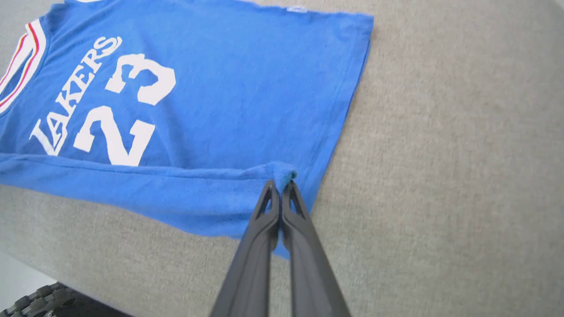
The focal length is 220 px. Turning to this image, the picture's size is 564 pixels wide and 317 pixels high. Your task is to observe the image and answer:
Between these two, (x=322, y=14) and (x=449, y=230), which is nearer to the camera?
(x=449, y=230)

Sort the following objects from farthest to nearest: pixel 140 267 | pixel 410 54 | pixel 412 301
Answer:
pixel 410 54, pixel 140 267, pixel 412 301

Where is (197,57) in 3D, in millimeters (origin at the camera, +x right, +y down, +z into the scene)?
(-93, -112, 240)

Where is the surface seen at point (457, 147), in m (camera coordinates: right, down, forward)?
(0.151, -0.009, 0.183)

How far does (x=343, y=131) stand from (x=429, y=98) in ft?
0.292

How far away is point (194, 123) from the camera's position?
0.210m

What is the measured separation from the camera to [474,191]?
17.1 cm

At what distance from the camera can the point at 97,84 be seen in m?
0.242

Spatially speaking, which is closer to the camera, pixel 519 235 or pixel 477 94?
pixel 519 235

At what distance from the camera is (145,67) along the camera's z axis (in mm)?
241

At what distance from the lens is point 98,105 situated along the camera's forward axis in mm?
233

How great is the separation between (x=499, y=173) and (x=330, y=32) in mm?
207

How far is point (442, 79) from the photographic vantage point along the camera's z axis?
0.207m

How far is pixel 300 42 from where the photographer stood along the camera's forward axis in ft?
0.769

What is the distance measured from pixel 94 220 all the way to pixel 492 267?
1.123ft

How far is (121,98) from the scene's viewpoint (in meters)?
0.231

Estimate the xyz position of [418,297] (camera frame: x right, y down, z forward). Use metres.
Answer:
(0.103, 0.105, 0.158)

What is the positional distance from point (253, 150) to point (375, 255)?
0.131 meters

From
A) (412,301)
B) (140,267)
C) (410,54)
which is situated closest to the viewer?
(412,301)

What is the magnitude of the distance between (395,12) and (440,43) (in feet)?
0.210

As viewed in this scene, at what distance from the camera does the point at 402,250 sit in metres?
0.166

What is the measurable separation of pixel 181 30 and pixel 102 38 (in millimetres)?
111
